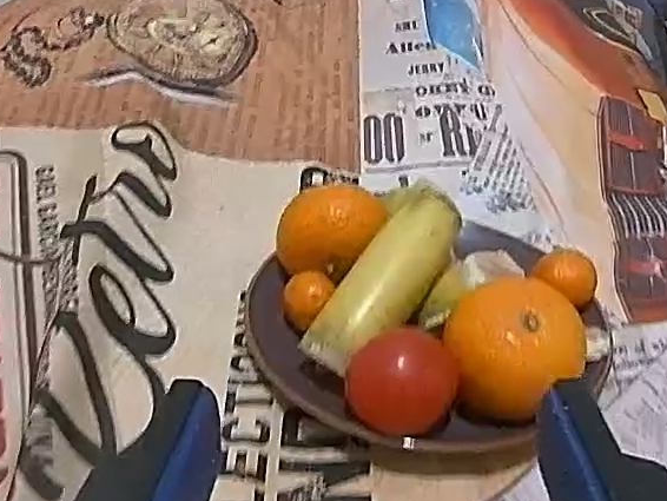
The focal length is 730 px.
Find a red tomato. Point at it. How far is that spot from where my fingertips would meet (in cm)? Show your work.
Where the fingertips would meet: at (381, 399), depth ≈ 13.1 cm
Red tomato: at (403, 378), depth ≈ 29.6 cm
Ahead = object depth - fingertip depth = 29.6 - 13.1 = 16.5 cm
Right of the fingertips ≈ 0.9 cm
Down from the fingertips ≈ 3.5 cm
Total distance = √(ahead² + right² + down²) = √(16.5² + 0.9² + 3.5²) = 16.9 cm
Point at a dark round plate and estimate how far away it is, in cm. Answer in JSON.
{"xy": [311, 389], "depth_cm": 33.0}
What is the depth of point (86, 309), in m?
0.35
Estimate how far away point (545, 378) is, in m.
0.30
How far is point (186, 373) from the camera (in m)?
0.35
